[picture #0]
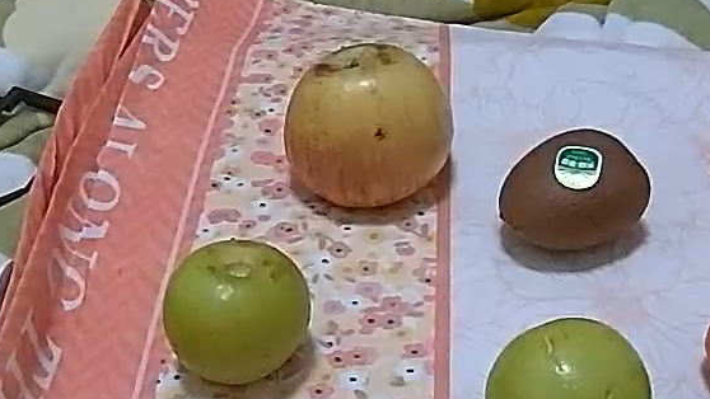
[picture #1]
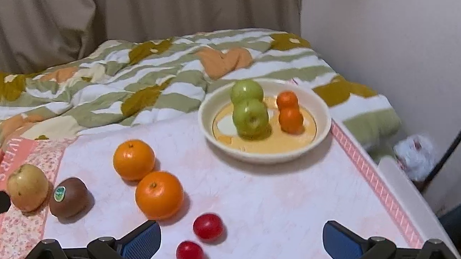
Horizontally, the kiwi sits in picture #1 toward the left.
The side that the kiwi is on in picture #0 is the right.
